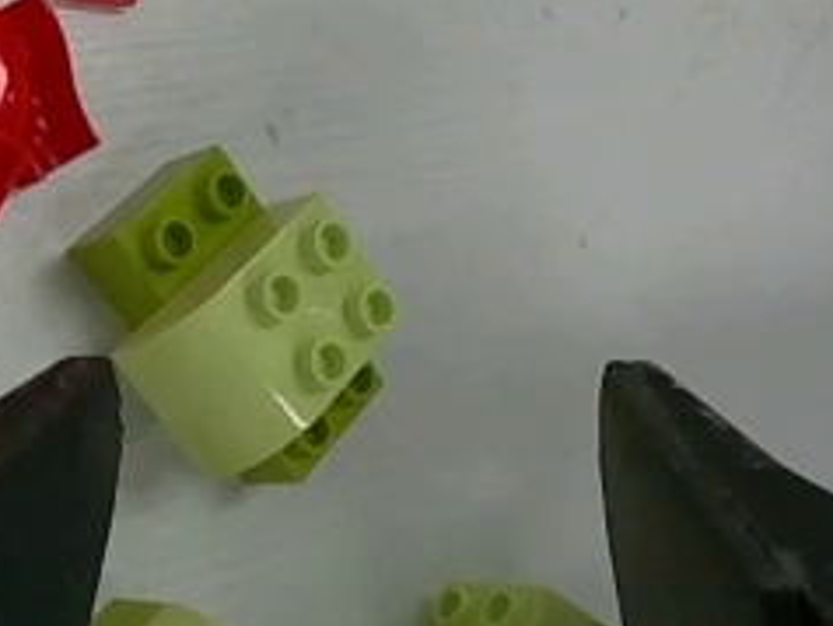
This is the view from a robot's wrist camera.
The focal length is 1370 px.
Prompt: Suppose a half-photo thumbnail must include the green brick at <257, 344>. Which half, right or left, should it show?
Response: left

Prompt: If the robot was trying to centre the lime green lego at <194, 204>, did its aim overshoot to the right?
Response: yes

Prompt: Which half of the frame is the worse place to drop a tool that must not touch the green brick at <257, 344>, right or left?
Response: left

